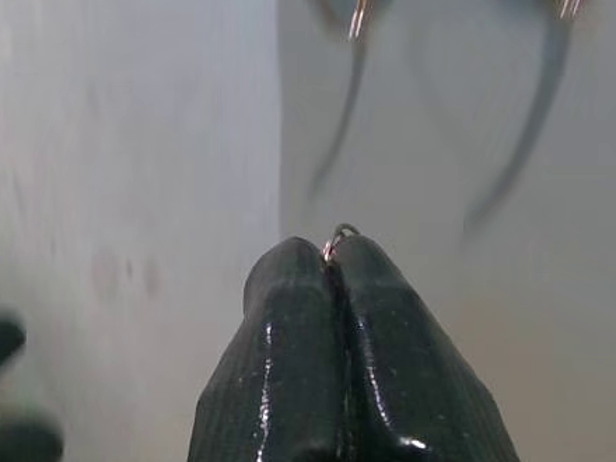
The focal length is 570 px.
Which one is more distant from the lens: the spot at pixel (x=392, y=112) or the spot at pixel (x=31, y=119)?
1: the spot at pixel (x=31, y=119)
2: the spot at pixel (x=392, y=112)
1
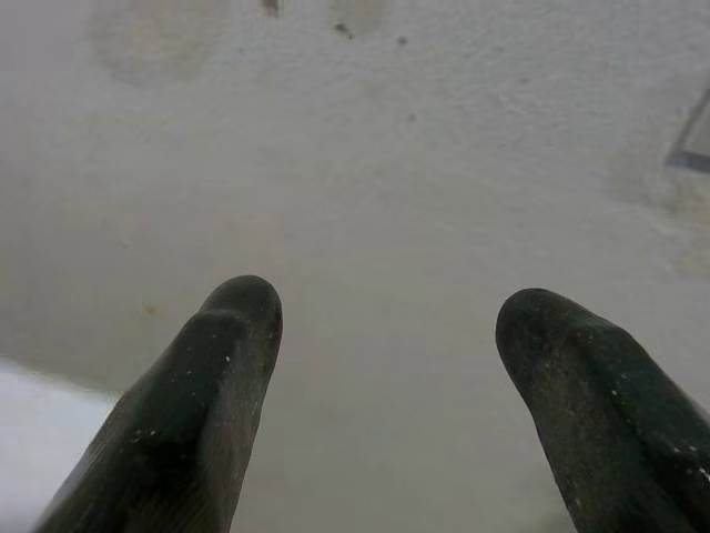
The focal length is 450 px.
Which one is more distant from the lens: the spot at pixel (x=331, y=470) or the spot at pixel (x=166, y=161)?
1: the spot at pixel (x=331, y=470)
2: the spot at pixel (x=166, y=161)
1
